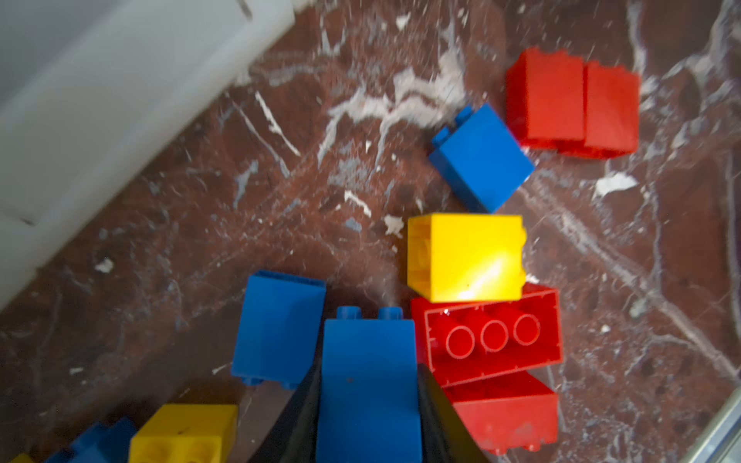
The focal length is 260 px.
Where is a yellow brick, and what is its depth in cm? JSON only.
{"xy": [464, 257], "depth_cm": 10.2}
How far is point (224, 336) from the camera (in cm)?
11.7
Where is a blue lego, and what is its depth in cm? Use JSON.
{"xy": [479, 159], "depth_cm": 12.0}
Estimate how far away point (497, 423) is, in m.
0.105
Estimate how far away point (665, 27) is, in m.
0.154
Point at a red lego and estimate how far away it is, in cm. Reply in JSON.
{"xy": [477, 340], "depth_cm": 11.5}
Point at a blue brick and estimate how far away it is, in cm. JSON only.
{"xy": [284, 299], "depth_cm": 10.6}
